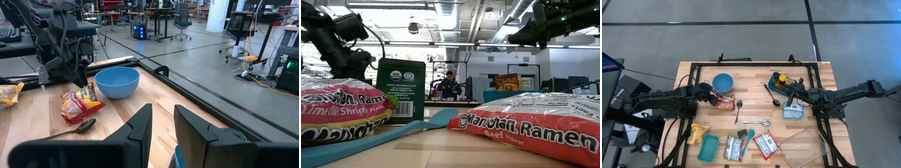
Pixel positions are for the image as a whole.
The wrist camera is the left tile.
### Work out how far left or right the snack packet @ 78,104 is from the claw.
7.9 inches left.

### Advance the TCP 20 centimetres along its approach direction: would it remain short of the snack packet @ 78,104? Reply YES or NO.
YES.

